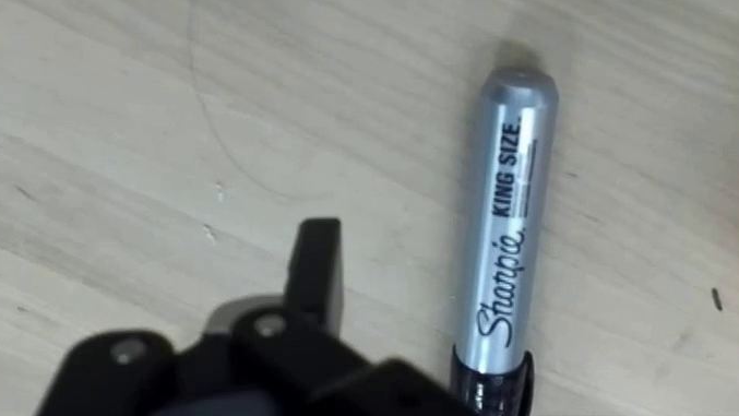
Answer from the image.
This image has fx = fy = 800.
Query: Check whether the camera can see a marker. Return a boolean.
Result: true
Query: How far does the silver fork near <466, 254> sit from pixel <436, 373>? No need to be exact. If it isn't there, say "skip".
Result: skip
